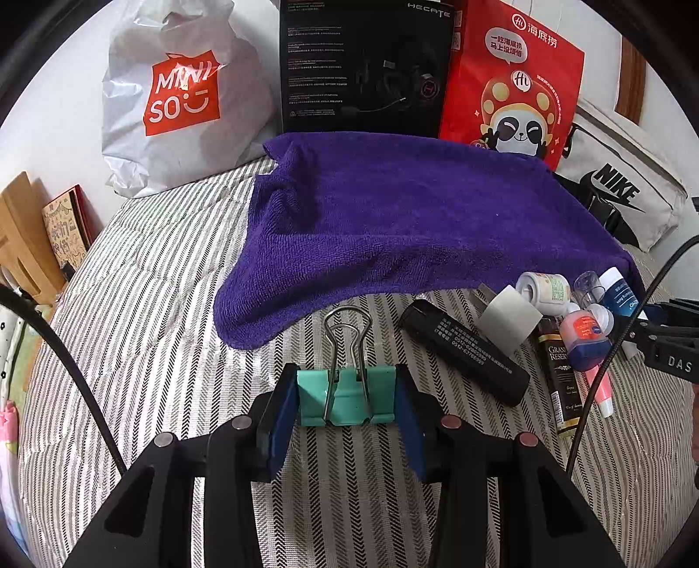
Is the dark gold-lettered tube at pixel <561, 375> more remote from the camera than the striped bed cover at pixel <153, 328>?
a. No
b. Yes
a
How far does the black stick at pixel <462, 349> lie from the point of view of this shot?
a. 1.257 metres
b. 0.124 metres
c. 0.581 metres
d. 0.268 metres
b
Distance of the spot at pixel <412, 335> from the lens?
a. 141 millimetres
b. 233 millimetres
a
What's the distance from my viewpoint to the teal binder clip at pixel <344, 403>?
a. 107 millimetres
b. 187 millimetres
a
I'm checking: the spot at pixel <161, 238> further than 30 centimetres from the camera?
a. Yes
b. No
b
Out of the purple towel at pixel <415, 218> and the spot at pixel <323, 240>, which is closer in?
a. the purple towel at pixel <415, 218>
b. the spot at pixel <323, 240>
b
